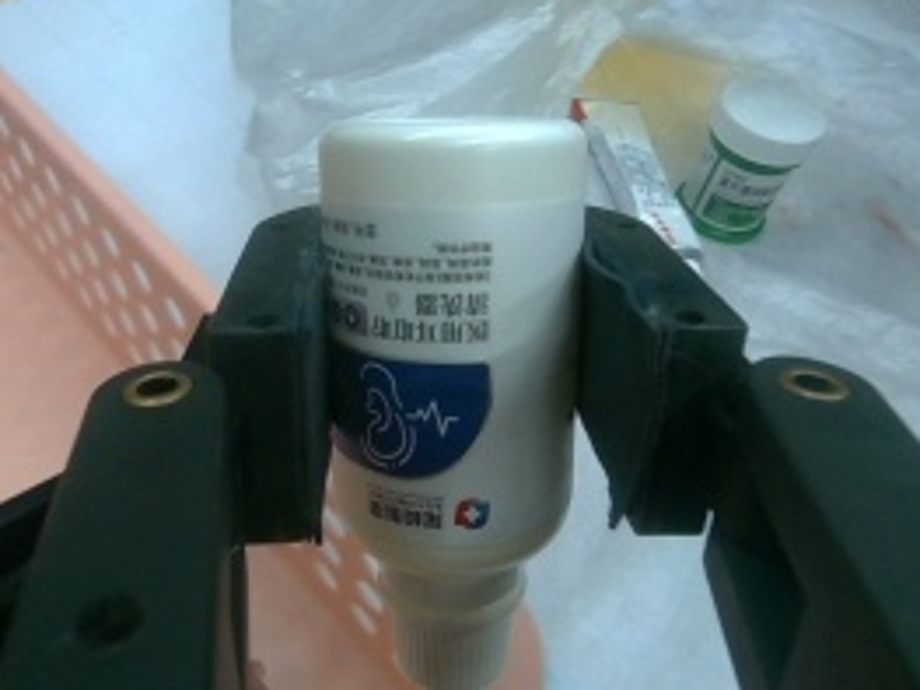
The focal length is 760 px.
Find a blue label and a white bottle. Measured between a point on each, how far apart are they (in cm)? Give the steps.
Blue label: at (407, 404), depth ≈ 9.0 cm
White bottle: at (453, 194), depth ≈ 7.5 cm
Difference across the image ≈ 2.3 cm
Depth difference = 9.0 - 7.5 = 1.5 cm
Straight-line distance = √(difference across the image² + depth difference²) = √(2.3² + 1.5²) = 2.7 cm
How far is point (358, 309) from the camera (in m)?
0.089
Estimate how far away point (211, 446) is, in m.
0.064
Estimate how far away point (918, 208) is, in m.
0.338
